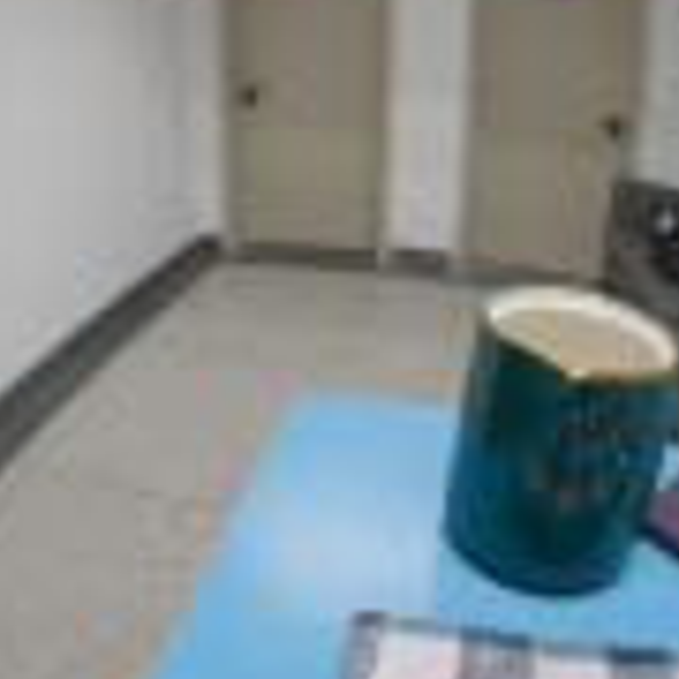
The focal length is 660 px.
- Tell me the distance from the viewpoint to the spot at (509, 154). Measure in m. Leave out the unit.
= 3.5
- Tell me the distance from the viewpoint to the spot at (486, 26). Measure in m. Leave out the unit.
= 3.2
- Tell me the distance from the viewpoint to the spot at (471, 101). Measure in m. Leave out the unit.
= 3.3
- Tell me the distance from the viewpoint to the spot at (426, 305). Measure in m. Leave out the unit.
= 3.2
- Tell me the distance from the viewpoint to the spot at (501, 320). Measure in m. Leave out the unit.
= 0.3
- Tell me the distance from the viewpoint to the spot at (215, 49). Measure in m. Leave out the unit.
= 3.4
- I need the actual distance from the spot at (426, 305) to the spot at (501, 320), not the on-screen one. Measure in m. Leave out the unit.
= 3.0
- The spot at (215, 49) and the spot at (584, 365): distance, in m? Leave out the unit.
= 3.7
